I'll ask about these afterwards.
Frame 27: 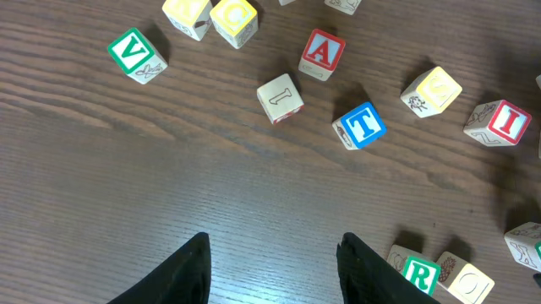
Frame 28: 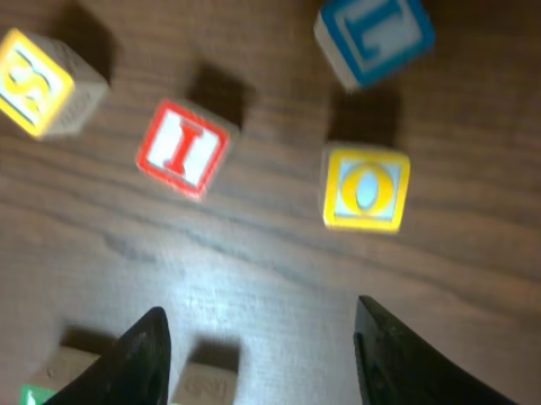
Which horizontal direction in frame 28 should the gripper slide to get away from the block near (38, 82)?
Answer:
right
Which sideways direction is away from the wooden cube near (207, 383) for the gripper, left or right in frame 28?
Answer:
right
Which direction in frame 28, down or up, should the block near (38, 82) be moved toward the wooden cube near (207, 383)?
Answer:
down
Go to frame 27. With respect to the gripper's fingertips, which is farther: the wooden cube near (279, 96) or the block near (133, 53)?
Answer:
the block
